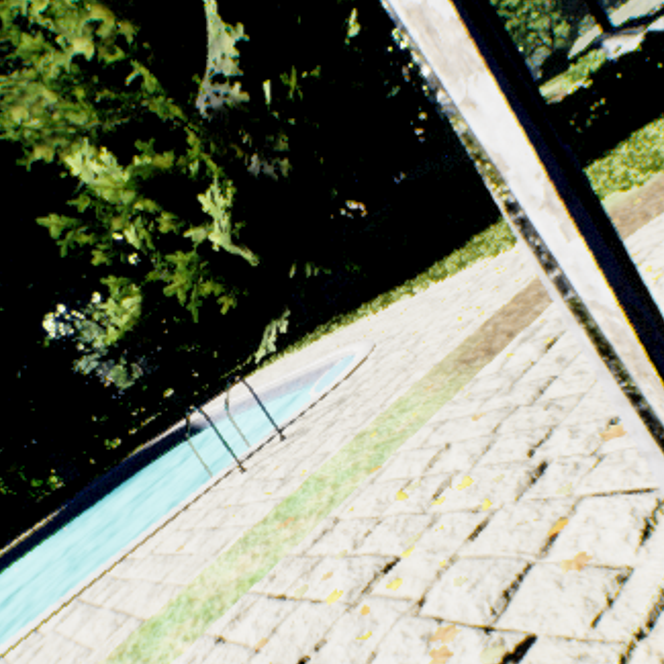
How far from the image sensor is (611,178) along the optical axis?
1178cm

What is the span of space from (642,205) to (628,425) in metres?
7.17

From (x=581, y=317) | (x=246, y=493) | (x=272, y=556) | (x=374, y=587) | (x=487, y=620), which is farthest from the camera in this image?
(x=246, y=493)

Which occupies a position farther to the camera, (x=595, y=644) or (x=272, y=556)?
(x=272, y=556)

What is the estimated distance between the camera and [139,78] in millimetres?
19197

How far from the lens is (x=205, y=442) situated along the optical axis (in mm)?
16991

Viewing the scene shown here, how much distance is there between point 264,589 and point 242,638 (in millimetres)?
478

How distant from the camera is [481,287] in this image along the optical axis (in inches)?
382

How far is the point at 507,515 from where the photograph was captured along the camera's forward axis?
305 cm

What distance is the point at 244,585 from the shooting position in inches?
159

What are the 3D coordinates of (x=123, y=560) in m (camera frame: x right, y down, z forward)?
(-2.25, 2.48, 6.59)

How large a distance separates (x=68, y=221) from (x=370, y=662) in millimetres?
19946

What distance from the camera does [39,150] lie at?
2096 centimetres

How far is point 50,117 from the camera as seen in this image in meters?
21.8

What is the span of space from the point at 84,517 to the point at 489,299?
1217 cm

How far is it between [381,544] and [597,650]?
1.63 m

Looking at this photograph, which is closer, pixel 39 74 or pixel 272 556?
pixel 272 556

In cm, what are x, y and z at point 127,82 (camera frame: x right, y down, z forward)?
(-610, -718, 1982)

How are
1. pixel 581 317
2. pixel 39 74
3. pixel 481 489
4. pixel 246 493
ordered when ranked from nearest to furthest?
pixel 581 317 → pixel 481 489 → pixel 246 493 → pixel 39 74

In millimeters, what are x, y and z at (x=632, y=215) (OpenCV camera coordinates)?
(3388, -1254, 8184)

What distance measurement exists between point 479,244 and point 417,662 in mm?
13270

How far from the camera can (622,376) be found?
194cm

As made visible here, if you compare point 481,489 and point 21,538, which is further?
point 21,538
